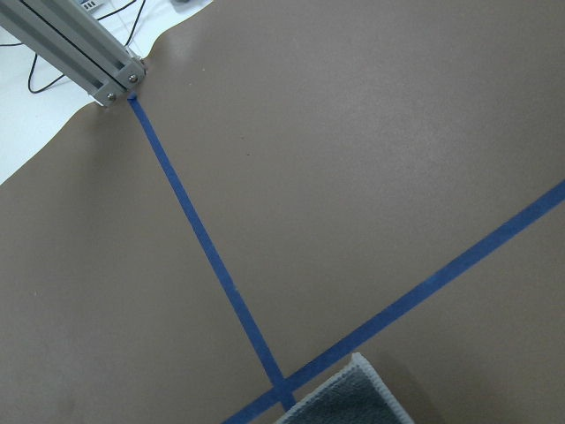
> From the camera, how far is the surface at (399,37)? Answer in a sentence.
I'd say 371 mm.
> Depth reading at the surface at (544,223)? Answer in a sentence.
I'd say 270 mm.
> Which is nearer in depth, the surface at (437,106) or the surface at (524,304)? Answer in a sentence.
The nearer one is the surface at (524,304).
> Distance, the surface at (544,317) to the surface at (399,37)? Tell me briefly.
Estimated: 260 mm.
> For the surface at (167,290) and the surface at (544,317), how much farther from the camera is the first? Tell me briefly.
Looks like 97 mm.
> How far into the scene is the surface at (390,79), counting from the camera? Answer in a sentence.
I'd estimate 356 mm.
